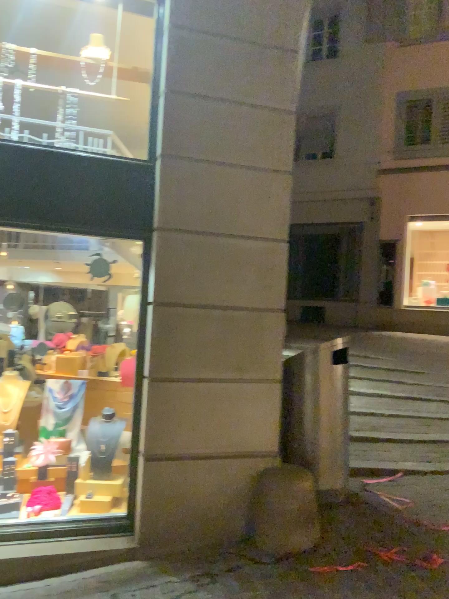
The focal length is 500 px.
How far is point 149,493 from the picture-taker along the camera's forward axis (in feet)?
10.1

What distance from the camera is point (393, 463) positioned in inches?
166

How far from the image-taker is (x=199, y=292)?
3201 mm

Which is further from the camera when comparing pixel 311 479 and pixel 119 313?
pixel 311 479

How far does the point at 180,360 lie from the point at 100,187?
47.8 inches

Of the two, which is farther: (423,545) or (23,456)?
(23,456)

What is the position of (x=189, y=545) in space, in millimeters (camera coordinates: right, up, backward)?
(-213, -1572, -3105)

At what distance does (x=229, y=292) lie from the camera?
3264 mm

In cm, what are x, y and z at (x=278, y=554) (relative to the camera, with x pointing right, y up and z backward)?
(33, -155, -296)

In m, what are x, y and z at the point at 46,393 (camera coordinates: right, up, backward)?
(-1.36, -0.77, -3.83)

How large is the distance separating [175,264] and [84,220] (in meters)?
0.64

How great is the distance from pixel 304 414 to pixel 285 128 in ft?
6.55

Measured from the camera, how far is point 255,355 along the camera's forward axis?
330 centimetres

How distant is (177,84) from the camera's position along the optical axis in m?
3.18

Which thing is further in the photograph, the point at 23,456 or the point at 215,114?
the point at 23,456

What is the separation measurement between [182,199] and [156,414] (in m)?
1.37

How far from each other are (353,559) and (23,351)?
2.32 m

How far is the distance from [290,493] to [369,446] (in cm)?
164

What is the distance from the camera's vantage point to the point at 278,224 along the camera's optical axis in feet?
11.0

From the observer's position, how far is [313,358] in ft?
11.7

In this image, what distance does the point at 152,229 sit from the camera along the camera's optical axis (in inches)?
124
